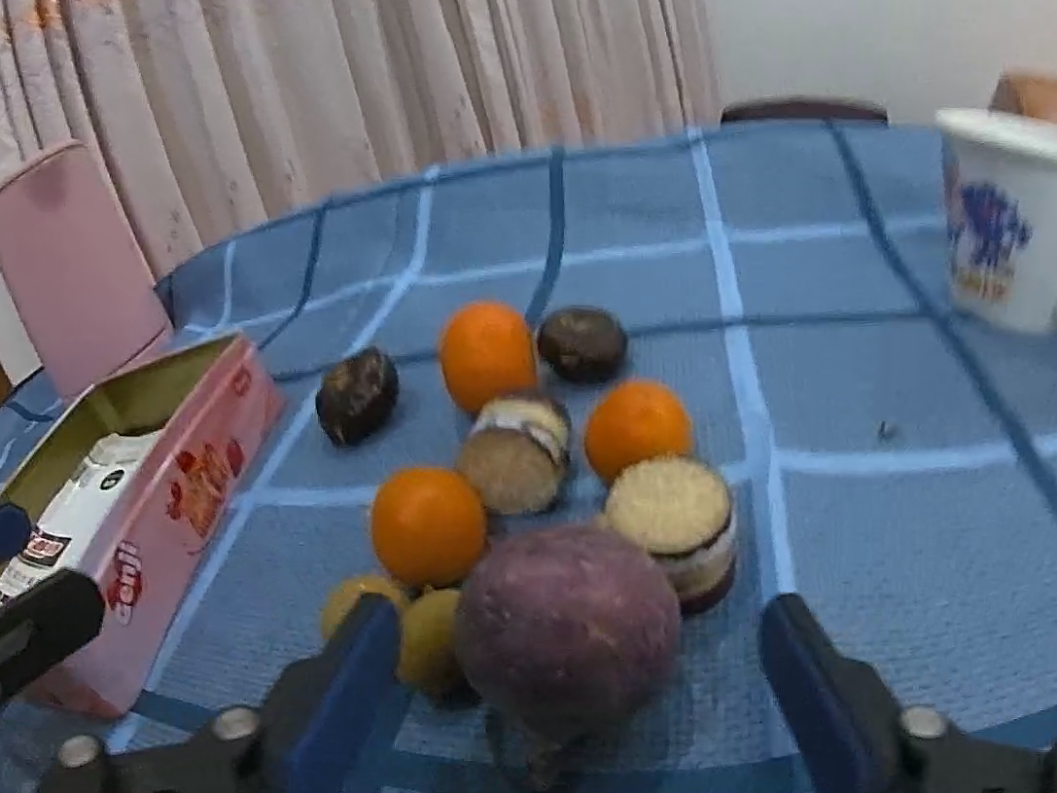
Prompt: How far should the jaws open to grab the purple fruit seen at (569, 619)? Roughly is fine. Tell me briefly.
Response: About 45 mm.

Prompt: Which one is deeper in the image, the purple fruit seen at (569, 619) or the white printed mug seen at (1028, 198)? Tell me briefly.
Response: the white printed mug

